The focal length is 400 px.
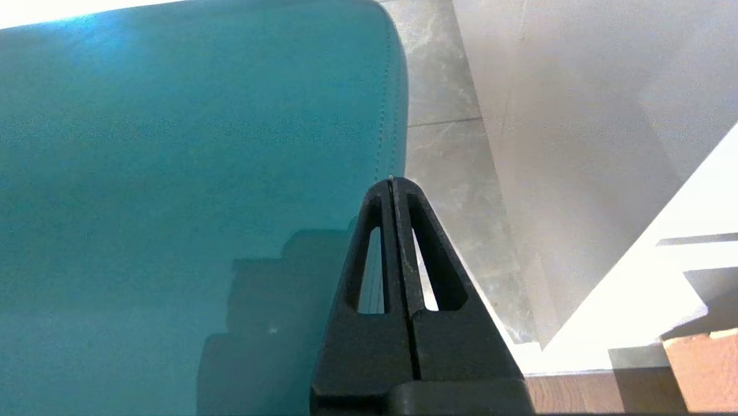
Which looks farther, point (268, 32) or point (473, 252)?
point (473, 252)

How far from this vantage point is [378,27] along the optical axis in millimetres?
263

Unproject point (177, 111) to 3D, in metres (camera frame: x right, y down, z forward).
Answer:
(-0.120, -0.061, 0.250)

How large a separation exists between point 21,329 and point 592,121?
1.864 feet

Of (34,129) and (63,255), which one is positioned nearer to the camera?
(63,255)

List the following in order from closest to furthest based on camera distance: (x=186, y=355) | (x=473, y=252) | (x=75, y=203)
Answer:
(x=186, y=355)
(x=75, y=203)
(x=473, y=252)

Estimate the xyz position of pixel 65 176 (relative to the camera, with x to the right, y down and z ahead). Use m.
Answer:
(-0.179, -0.019, 0.233)

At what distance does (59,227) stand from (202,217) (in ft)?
0.27

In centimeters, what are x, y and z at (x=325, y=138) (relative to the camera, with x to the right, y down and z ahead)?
(-2.4, -3.7, 21.7)

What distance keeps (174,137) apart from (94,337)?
11.7 centimetres

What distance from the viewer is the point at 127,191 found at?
0.22m

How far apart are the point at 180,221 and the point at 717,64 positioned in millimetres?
385

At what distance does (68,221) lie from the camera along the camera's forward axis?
0.696 feet

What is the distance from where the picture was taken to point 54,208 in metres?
0.22

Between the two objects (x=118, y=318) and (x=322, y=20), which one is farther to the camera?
(x=322, y=20)

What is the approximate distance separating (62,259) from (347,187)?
0.484ft

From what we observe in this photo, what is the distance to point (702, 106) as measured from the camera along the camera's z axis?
12.78 inches

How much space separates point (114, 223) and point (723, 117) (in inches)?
16.12

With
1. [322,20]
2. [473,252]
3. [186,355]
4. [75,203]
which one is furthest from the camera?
[473,252]

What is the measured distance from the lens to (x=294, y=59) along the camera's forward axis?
0.26 m

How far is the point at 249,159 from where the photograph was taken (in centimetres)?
21.6

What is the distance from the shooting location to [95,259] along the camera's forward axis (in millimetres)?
195

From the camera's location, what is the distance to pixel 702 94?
324mm
